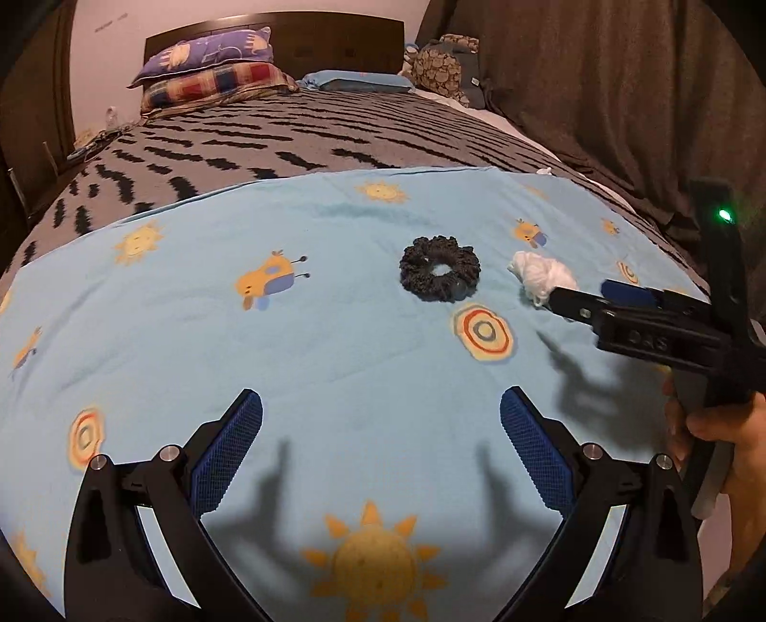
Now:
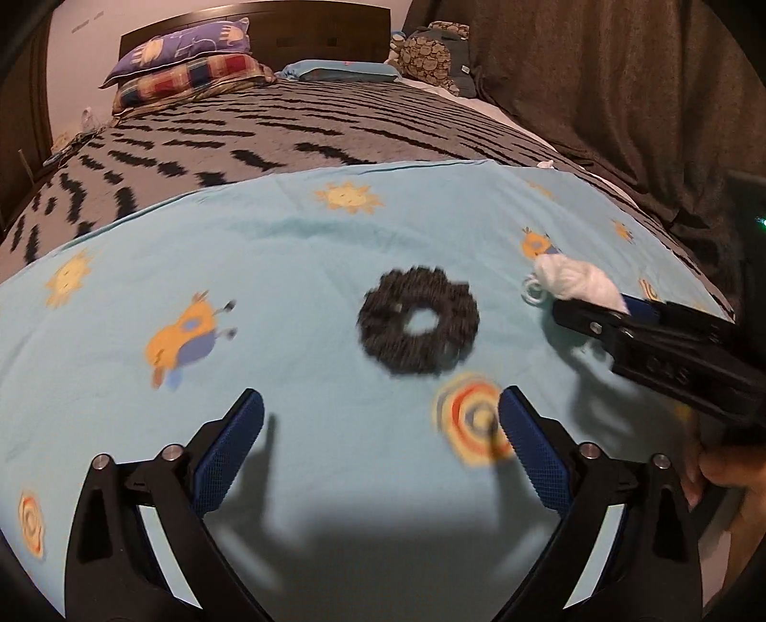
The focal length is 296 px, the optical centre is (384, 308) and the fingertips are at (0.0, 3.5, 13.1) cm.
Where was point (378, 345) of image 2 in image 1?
[414, 279]
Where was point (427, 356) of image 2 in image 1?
[446, 287]
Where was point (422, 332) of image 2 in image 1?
[442, 273]
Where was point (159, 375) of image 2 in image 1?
[249, 301]
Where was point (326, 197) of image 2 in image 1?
[365, 191]
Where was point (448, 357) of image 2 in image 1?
[460, 289]
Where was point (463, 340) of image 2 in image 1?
[470, 279]
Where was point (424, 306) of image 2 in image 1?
[443, 259]
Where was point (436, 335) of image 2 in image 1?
[451, 275]
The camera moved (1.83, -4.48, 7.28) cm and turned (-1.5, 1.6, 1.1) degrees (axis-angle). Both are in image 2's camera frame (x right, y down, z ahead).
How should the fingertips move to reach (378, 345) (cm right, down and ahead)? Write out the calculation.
Match in image 1: (414, 279)
Lens distortion: small
With the camera's turn undone = (414, 279) rotated by (1.5, -1.6, -1.1) degrees = (405, 271)
Shift in y = 271 - 345 = -74 px
Pixels from centre = 271 - 308 = -37 px
Depth = (focal length · move down - pixels from centre · move ahead) / shift = (296 · (-4.48) - (-37) · 7.28) / (-74) = (-1326.08 - (-269.36)) / (-74) = -1056.72 / (-74) = 14.3 cm
Right of the camera = (x - centre x) · depth / focal length = (378 - 384) · 14.3 / 296 = -0.3 cm
Down from the camera = (y - centre y) · depth / focal length = (345 - 308) · 14.3 / 296 = 1.8 cm
Offset = (right, down, depth) - fingertips = (-0.3, 1.8, 14.3) - (0.0, 3.5, 13.1) = (-0.3, -1.7, 1.2) cm
Would closing now pinch that exact spot? no
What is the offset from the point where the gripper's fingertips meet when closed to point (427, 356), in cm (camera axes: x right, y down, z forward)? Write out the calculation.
Match in image 1: (446, 287)
Lens distortion: small
With the camera's turn undone = (446, 287) rotated by (1.5, -1.6, -1.1) degrees = (437, 278)
Shift in y = 278 - 356 = -78 px
Pixels from centre = 278 - 308 = -30 px
Depth = (focal length · move down - pixels from centre · move ahead) / shift = (296 · (-4.48) - (-30) · 7.28) / (-78) = (-1326.08 - (-218.4)) / (-78) = -1107.68 / (-78) = 14.2 cm
Right of the camera = (x - centre x) · depth / focal length = (427 - 384) · 14.2 / 296 = 2.1 cm
Down from the camera = (y - centre y) · depth / focal length = (356 - 308) · 14.2 / 296 = 2.3 cm
Offset = (right, down, depth) - fingertips = (2.1, 2.3, 14.2) - (0.0, 3.5, 13.1) = (2.1, -1.2, 1.1) cm
Would closing now pinch that exact spot? maybe
